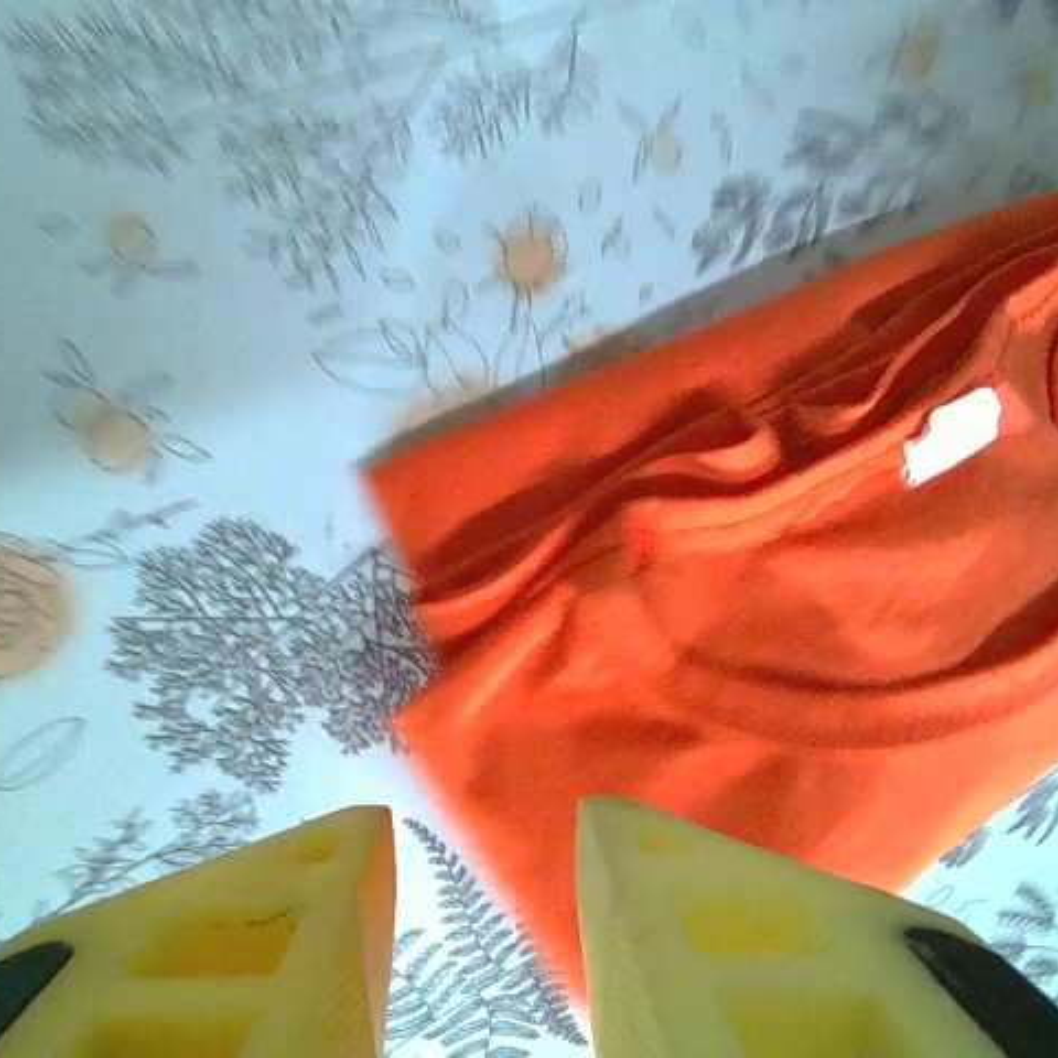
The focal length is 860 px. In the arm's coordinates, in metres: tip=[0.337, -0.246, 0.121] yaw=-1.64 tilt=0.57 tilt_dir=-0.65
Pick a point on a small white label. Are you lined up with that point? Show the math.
Small white label: at (959, 428)
Where the gripper would land: (327, 691)
Gap right in the picture ≈ 0.151 m
Gap up in the picture ≈ 0.060 m
Picture right, in the arm's axes = (cos(yaw), sin(yaw)) = (cos(-1.64), sin(-1.64)) = (-0.069, -0.998)
Picture up, in the arm's axes = (-sin(yaw), cos(yaw)) = (0.998, -0.069)
Move = gap right × picture right + gap up × picture up = 0.151 × (-0.069, -0.998) + 0.060 × (0.998, -0.069) = (0.049, -0.155) m
New position = tip + move = (0.337, -0.246) + (0.049, -0.155) = (0.386, -0.401) m
Distance to move = √(0.049² + (-0.155)²) = 0.163 m
Lined up (within 0.02 m)? 0.163 ≥ 0.02, so no
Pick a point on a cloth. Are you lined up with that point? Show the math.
Cloth: at (695, 605)
Where the gripper would land: (327, 691)
Gap right in the picture ≈ 0.083 m
Gap up in the picture ≈ 0.018 m
Picture right, in the arm's axes = (cos(yaw), sin(yaw)) = (cos(-1.64), sin(-1.64)) = (-0.069, -0.998)
Picture up, in the arm's axes = (-sin(yaw), cos(yaw)) = (0.998, -0.069)
Move = gap right × picture right + gap up × picture up = 0.083 × (-0.069, -0.998) + 0.018 × (0.998, -0.069) = (0.012, -0.084) m
New position = tip + move = (0.337, -0.246) + (0.012, -0.084) = (0.349, -0.330) m
Distance to move = √(0.012² + (-0.084)²) = 0.085 m
Lined up (within 0.02 m)? 0.085 ≥ 0.02, so no
